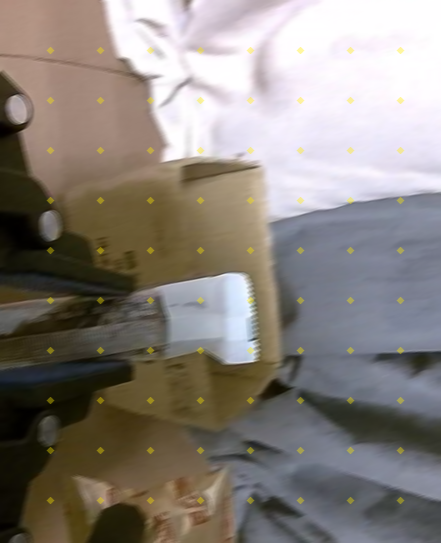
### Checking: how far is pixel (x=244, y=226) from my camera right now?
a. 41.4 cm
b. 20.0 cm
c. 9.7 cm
a

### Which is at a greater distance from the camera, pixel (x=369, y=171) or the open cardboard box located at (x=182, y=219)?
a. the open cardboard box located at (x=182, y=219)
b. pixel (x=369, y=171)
b

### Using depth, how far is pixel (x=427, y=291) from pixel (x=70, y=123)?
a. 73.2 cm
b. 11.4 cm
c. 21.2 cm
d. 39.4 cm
d

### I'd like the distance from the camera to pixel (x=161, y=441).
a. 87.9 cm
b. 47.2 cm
b

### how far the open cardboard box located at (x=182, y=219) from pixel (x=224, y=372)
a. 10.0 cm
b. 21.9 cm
b

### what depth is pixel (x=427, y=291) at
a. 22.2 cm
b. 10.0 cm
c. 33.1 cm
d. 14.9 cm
c

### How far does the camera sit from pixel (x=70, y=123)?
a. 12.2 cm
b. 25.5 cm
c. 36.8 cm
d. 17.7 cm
c

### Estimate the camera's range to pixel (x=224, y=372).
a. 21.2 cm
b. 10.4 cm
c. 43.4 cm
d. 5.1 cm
c

